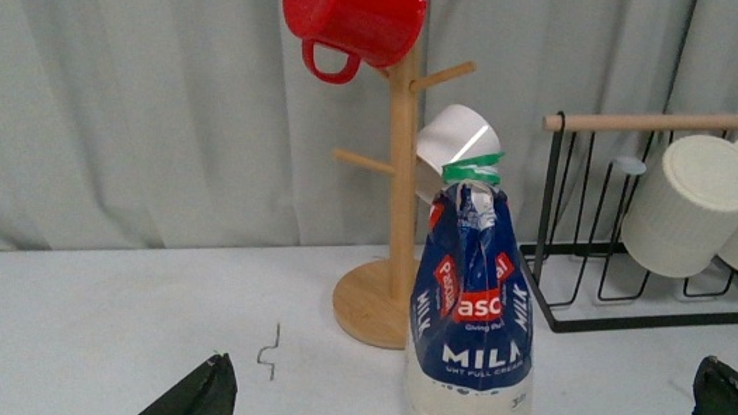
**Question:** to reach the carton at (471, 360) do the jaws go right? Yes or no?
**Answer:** Yes.

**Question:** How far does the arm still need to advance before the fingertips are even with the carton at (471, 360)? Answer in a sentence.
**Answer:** For the fingertips to be even with the carton at (471, 360), the arm must advance 134 millimeters.

